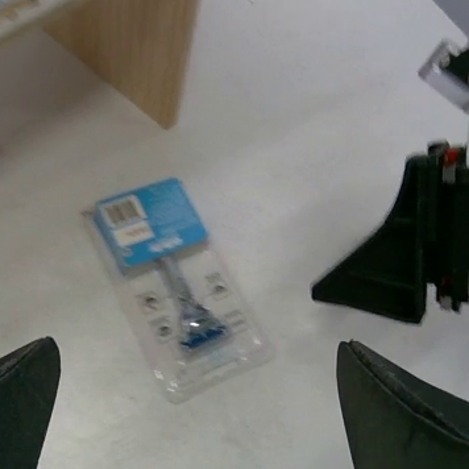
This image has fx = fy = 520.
Operator: Whats the length of the blue-carded blister pack at pixel (x=186, y=310)
[1] 66.1 centimetres
[2] 18.4 centimetres
[3] 125.4 centimetres
[4] 34.9 centimetres
Robot: 2
Operator: How wide must the gripper open to fit around the blue-carded blister pack at pixel (x=186, y=310)?
[1] 16.3 centimetres
[2] 9.8 centimetres
Robot: 2
Operator: Depth to the blue-carded blister pack at pixel (x=186, y=310), please.
[1] 45.4 centimetres
[2] 80.3 centimetres
Robot: 1
